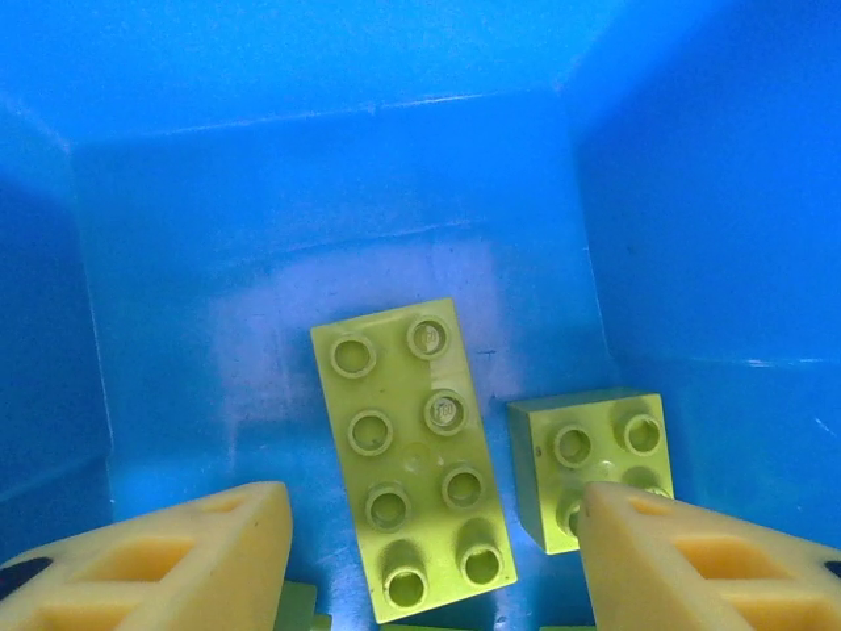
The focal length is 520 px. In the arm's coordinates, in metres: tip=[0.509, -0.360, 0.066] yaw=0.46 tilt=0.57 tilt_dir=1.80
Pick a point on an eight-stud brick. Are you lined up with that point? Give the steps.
Eight-stud brick: pixel (411, 452)
Going straight down, the gripper lands at: (423, 490)
Error right in the picture: about -0.003 m
Error up in the picture: about 0.008 m
Picture right, in the arm's axes = (cos(yaw), sin(yaw)) = (cos(0.46), sin(0.46)) = (0.896, 0.444)
Picture up, in the arm's axes = (-sin(yaw), cos(yaw)) = (-0.444, 0.896)
Move = error right * picture right + error up * picture up = -0.003 * (0.896, 0.444) + 0.008 * (-0.444, 0.896) = (-0.006, 0.006) m
Target = tip + move = (0.509, -0.360) + (-0.006, 0.006) = (0.503, -0.354) m
Distance to move = sqrt((-0.006)^2 + 0.006^2) = 0.008 m
Lined up (within 0.02 m)? 0.008 < 0.02, so yes
